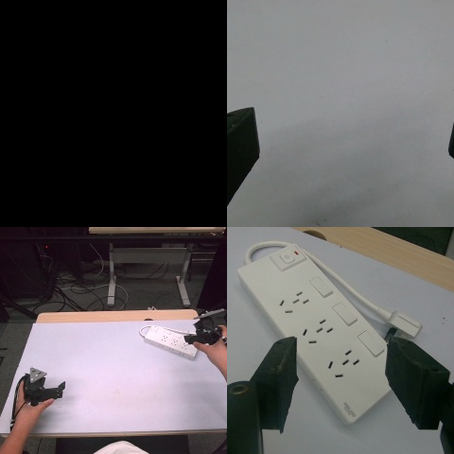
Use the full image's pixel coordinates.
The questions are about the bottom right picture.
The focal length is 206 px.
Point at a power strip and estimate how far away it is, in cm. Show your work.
Location: (321, 326)
Opposite edges: (270, 253), (378, 401)
Size in the image = √((378 - 270)² + (401 - 253)²) = 183 px
True size ≈ 21.1 cm
Depth = focal length × true size / size in the image = 206 × 21.1 / 183 = 23.8 cm
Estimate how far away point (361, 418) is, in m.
0.212
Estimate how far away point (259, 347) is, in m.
0.231
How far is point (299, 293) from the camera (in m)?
0.237
